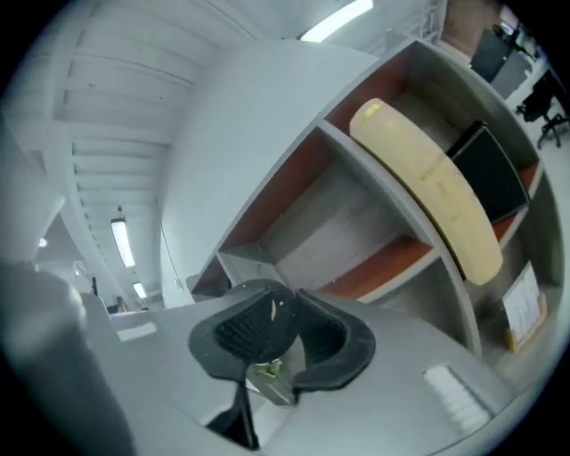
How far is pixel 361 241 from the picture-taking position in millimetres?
254

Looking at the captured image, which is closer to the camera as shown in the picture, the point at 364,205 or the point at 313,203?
the point at 364,205

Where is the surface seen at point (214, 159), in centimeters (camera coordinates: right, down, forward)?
(-31.8, -28.0, 53.0)

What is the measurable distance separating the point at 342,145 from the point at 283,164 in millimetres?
84

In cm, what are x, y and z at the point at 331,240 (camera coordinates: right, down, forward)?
(10.2, 3.9, 28.7)

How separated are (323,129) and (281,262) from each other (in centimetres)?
31.6

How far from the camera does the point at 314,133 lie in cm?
16.3

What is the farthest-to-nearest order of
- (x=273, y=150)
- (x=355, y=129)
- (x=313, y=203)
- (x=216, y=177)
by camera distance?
(x=216, y=177) > (x=273, y=150) > (x=313, y=203) > (x=355, y=129)

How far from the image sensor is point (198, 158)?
2.055ft

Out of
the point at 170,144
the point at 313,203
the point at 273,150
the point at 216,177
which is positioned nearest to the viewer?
the point at 313,203

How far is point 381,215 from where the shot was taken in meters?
0.227

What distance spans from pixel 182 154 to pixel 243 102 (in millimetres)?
704

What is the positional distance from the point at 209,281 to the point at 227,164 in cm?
44.4

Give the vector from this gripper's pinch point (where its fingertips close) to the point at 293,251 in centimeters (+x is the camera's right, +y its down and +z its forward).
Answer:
(2.7, 2.1, 23.2)

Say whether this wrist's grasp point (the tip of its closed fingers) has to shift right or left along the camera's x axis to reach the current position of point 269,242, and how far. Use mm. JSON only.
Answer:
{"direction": "left", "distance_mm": 37}

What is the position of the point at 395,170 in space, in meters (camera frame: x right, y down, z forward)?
(0.114, -0.054, 0.111)

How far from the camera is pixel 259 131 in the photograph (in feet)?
1.241

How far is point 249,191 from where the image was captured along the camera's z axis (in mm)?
415

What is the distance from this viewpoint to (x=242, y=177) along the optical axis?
430mm

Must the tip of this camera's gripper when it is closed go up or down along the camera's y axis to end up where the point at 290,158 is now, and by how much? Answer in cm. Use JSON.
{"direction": "up", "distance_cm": 14.6}

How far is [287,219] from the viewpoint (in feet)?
1.090

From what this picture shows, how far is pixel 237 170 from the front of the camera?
444 mm

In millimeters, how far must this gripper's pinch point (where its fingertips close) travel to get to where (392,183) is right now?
153

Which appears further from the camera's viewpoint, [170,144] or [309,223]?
[170,144]

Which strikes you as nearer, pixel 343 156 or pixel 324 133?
pixel 324 133

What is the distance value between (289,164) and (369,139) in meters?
0.113
